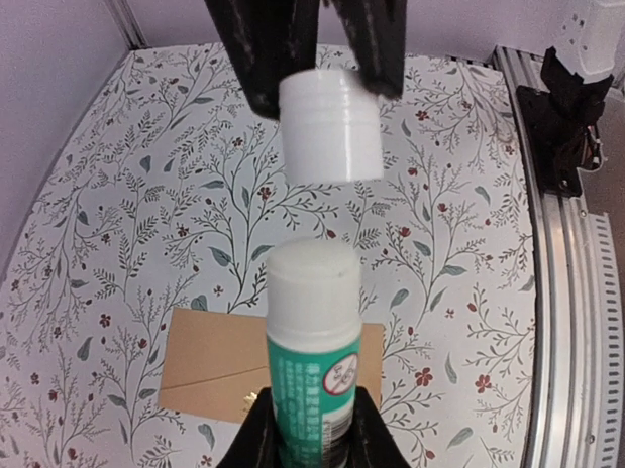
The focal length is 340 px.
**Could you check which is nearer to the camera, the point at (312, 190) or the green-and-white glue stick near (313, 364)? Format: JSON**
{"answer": "green-and-white glue stick near (313, 364)"}

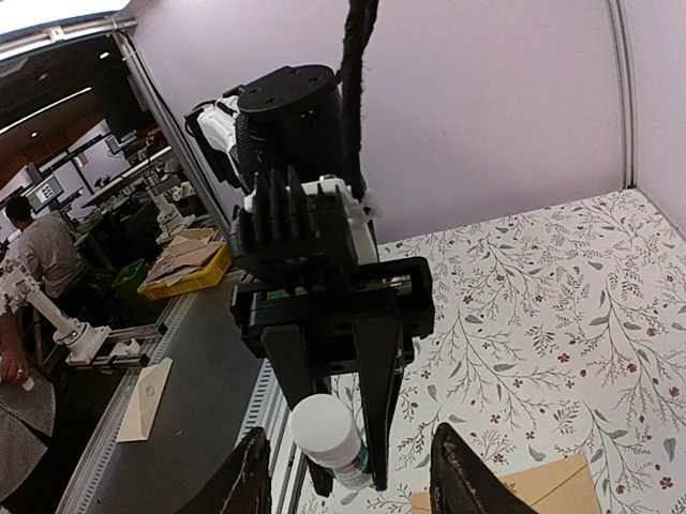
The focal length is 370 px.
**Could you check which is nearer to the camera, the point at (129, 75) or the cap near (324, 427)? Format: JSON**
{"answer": "cap near (324, 427)"}

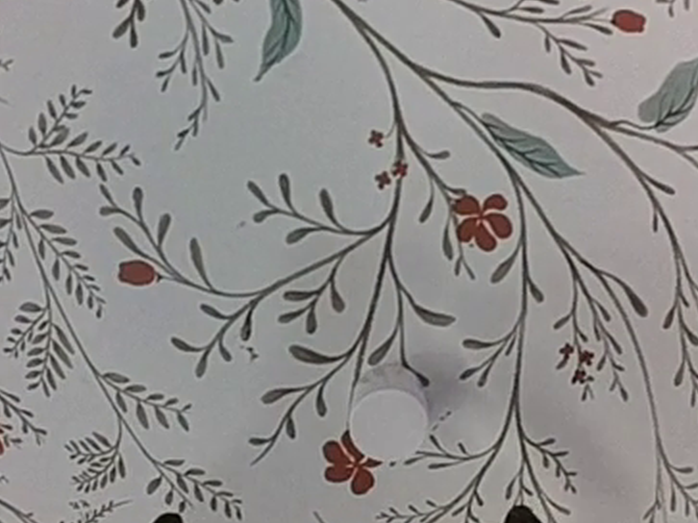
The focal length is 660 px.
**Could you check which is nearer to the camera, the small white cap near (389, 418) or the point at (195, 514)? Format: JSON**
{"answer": "small white cap near (389, 418)"}

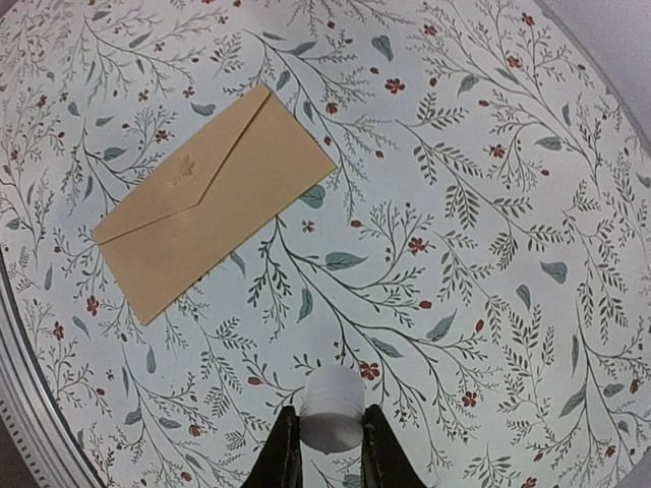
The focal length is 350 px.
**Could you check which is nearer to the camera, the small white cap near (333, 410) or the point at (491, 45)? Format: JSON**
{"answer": "small white cap near (333, 410)"}

